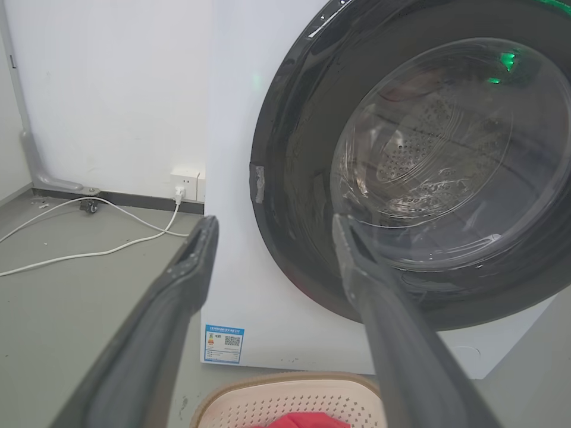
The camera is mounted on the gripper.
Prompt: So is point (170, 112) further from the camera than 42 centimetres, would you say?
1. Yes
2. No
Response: 1

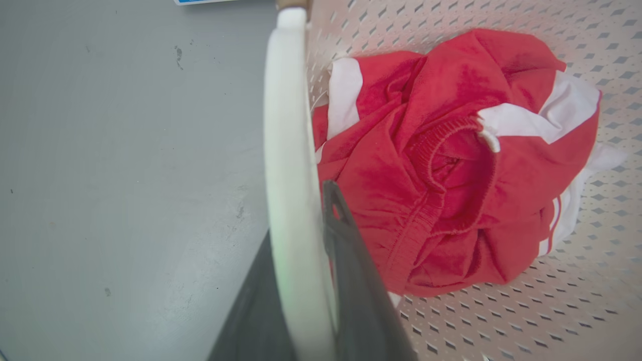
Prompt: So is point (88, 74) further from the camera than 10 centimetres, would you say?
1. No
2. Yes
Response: 2

